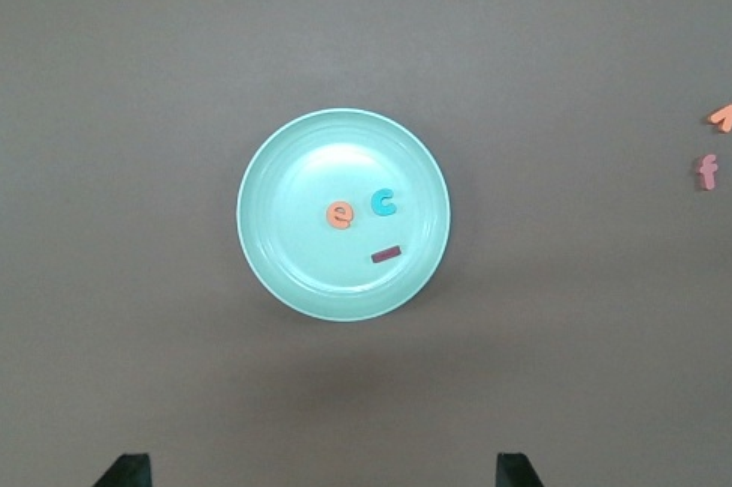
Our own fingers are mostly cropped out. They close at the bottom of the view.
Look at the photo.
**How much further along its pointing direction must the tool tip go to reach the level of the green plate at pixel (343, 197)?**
approx. 39.8 centimetres

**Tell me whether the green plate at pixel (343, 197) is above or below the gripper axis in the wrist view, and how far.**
7.3 centimetres up

